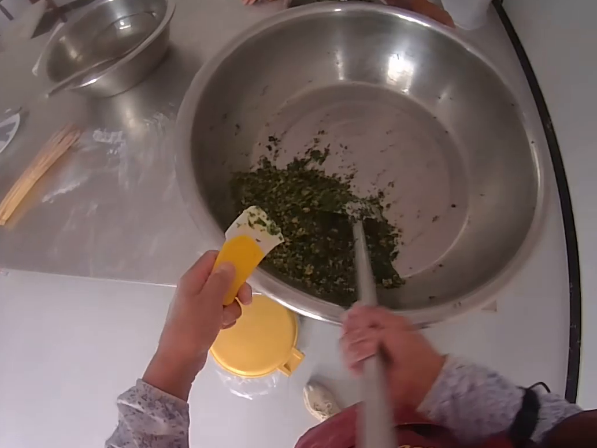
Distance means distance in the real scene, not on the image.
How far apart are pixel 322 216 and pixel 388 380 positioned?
0.39 meters

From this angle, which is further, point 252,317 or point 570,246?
point 570,246

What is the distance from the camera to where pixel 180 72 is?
0.89 metres

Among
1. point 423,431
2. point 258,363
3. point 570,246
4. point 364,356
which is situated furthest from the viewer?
point 570,246

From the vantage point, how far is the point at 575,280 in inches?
39.89

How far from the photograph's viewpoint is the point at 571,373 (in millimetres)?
905

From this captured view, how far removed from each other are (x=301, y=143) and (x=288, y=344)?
0.50 metres

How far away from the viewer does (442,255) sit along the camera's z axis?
2.091 ft

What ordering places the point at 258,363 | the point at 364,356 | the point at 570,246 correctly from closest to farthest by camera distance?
the point at 364,356, the point at 258,363, the point at 570,246

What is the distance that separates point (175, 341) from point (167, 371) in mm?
27

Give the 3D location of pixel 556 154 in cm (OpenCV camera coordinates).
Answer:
(107.5, -33.6, 117.6)

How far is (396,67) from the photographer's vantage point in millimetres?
738

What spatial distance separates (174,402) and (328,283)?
0.36 m

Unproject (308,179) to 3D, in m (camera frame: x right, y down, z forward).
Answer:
(0.020, -0.089, 0.700)

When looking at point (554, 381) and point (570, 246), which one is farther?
point (570, 246)

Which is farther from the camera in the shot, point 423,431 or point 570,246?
point 570,246

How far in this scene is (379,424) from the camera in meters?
0.24

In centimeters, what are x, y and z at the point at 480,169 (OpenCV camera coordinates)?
(36.1, -11.9, 63.5)

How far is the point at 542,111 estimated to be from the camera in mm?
1257

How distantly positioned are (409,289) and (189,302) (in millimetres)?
449

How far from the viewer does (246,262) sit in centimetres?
35.1

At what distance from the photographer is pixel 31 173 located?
722 mm

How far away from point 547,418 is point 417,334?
6.14 inches
